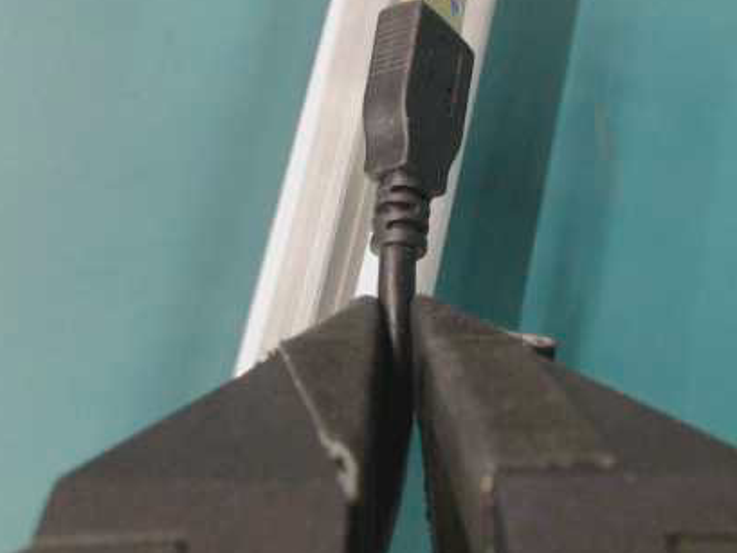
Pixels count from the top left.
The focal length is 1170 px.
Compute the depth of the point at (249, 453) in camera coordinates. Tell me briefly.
Estimated at 87 millimeters.

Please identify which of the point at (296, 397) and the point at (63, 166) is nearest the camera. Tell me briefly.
The nearer one is the point at (296, 397).

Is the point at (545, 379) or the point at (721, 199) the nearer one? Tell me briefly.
The point at (545, 379) is nearer the lens.

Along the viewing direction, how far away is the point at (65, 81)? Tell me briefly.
Close to 232 millimeters.

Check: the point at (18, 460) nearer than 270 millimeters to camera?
yes

